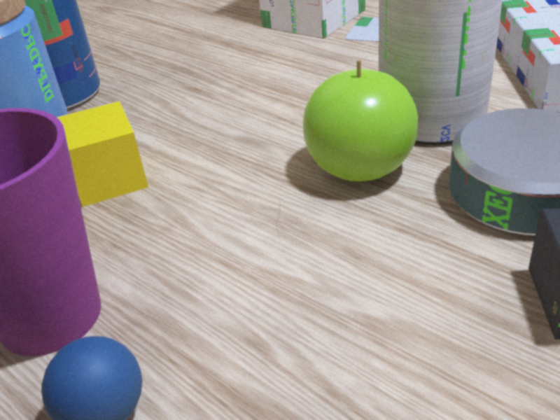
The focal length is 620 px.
So how far is the ball at pixel (92, 381) from the block at pixel (103, 153)? Round it. Answer in a sentence. Answer: The 3D distance between the ball at pixel (92, 381) and the block at pixel (103, 153) comes to 17 centimetres.
quick check: the block at pixel (103, 153) or the ball at pixel (92, 381) closer to cam? Answer in a sentence. Answer: Between the block at pixel (103, 153) and the ball at pixel (92, 381), the one more in the foreground is the ball.
Looking at this photo, what's the depth of point (504, 26)? Round it. Tell me briefly. Answer: Along the camera's viewing axis, point (504, 26) is 50 centimetres out.
What is the true 3D distance from point (551, 316) to point (504, 26)? Round it. Tell me briefly. Answer: distance from point (551, 316) to point (504, 26) is roughly 30 centimetres
how far away is point (75, 306) from the camera in this shot
Round it. Answer in a sentence. Answer: Relative to the camera, point (75, 306) sits at a depth of 29 centimetres.
How far from the camera would you say point (551, 316) is? Round it. Tell me briefly. Answer: Point (551, 316) has a depth from the camera of 28 centimetres.
Report the depth value at point (63, 310). Round it. Tell me briefly. Answer: The distance from the camera to point (63, 310) is 29 centimetres.
